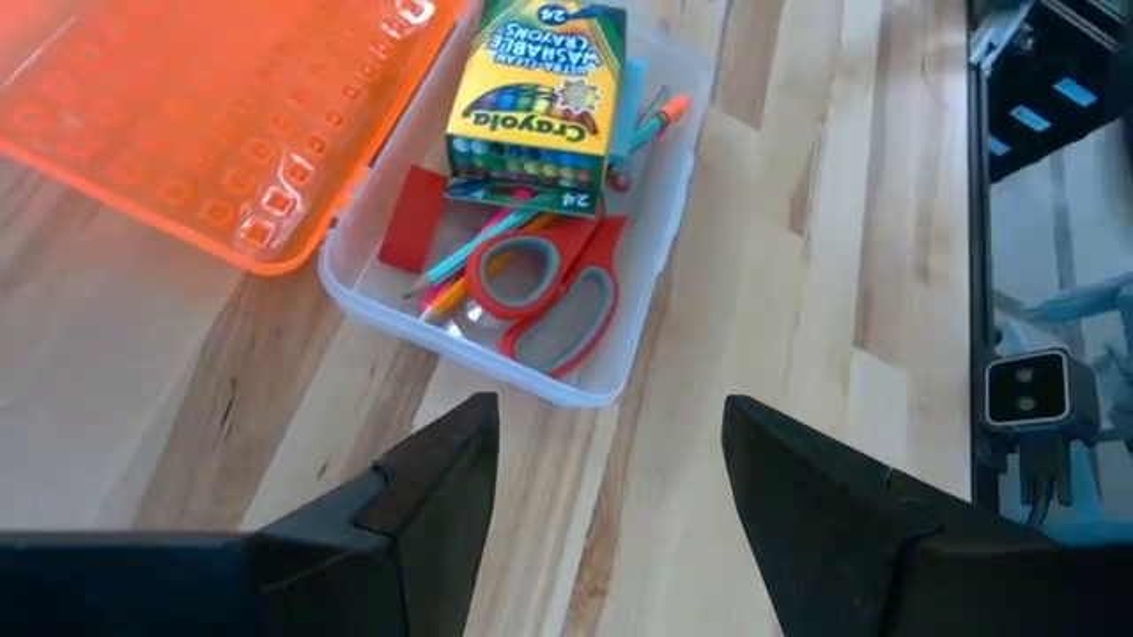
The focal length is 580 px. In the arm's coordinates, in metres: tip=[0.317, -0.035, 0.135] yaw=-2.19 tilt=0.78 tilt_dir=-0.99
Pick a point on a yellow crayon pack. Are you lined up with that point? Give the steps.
Yellow crayon pack: at (533, 96)
Where the gripper would land, going straight down: (476, 490)
Error right in the picture: about 0.008 m
Error up in the picture: about 0.171 m
Picture right, in the arm's axes = (cos(yaw), sin(yaw)) = (cos(-2.19), sin(-2.19)) = (-0.580, -0.814)
Picture up, in the arm's axes = (-sin(yaw), cos(yaw)) = (0.814, -0.580)
Move = error right * picture right + error up * picture up = 0.008 * (-0.580, -0.814) + 0.171 * (0.814, -0.580) = (0.135, -0.106) m
New position = tip + move = (0.317, -0.035) + (0.135, -0.106) = (0.452, -0.141) m
Length of the move = sqrt(0.135^2 + (-0.106)^2) = 0.172 m
Lined up (within 0.02 m)? 0.172 >= 0.02, so no
